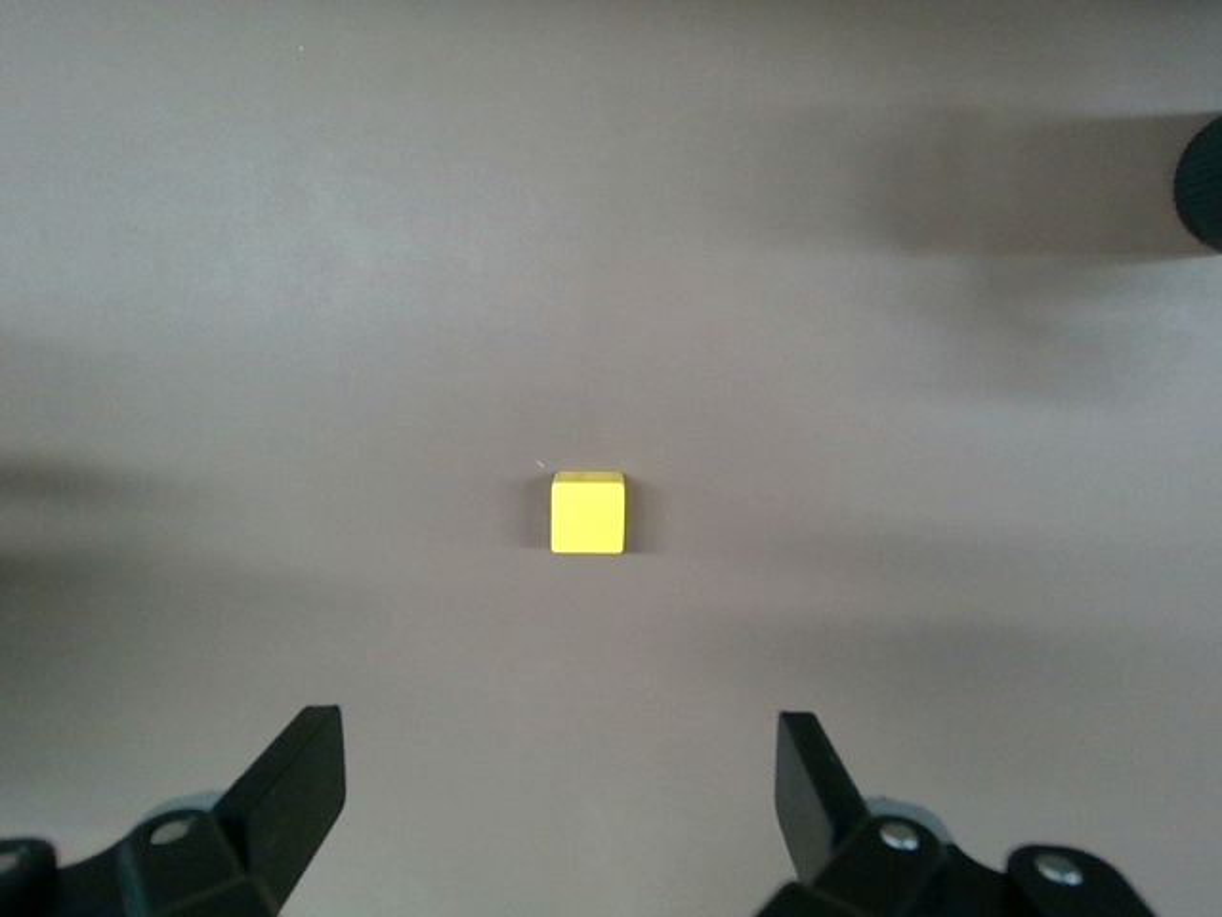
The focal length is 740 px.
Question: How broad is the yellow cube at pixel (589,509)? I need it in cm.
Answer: 4.9

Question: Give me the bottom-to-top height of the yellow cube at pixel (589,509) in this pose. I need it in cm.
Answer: 5.2

